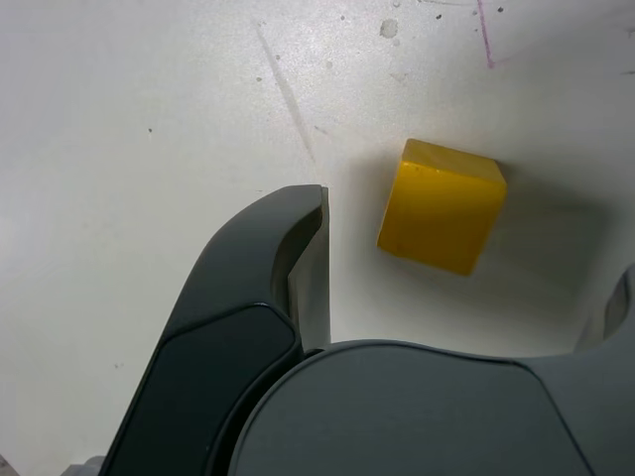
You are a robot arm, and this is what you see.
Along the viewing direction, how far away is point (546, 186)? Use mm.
165 millimeters
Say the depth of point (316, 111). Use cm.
17.8 centimeters
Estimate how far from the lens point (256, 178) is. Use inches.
8.0 inches
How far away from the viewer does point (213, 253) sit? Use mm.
91 millimeters
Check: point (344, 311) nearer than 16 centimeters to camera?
No
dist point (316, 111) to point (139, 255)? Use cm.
15.4 centimeters
